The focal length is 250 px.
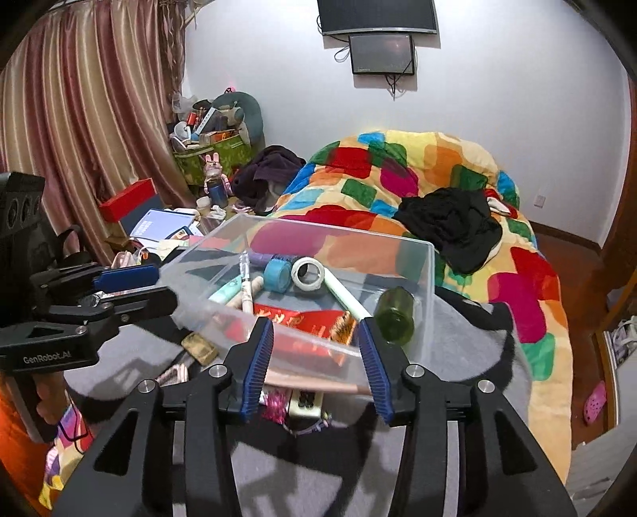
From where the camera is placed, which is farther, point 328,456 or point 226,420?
point 328,456

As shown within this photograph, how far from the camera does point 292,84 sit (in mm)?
1432

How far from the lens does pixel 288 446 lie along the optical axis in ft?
0.50

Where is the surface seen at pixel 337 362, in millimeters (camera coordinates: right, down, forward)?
(17, 68, 161)

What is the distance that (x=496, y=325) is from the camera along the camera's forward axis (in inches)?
8.46

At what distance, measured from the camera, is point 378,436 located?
15.6cm

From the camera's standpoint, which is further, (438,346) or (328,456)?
(438,346)

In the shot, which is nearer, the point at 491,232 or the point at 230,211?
the point at 491,232

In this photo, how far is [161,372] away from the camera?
0.676 ft

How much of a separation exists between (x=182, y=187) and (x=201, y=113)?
0.65 meters

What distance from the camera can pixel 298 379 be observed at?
17.5 centimetres

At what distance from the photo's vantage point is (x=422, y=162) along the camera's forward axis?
0.73 metres

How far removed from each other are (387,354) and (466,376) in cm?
17.0

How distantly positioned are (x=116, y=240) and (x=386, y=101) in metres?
1.76

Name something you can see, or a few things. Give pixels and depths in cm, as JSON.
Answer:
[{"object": "pale block", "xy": [304, 403], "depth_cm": 17.0}, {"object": "beige stick", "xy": [318, 383], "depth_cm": 16.7}]

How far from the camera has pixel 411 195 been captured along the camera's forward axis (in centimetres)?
73.6

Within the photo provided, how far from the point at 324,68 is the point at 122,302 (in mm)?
1803

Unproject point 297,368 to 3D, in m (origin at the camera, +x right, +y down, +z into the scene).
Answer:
(-0.012, 0.084, 0.187)
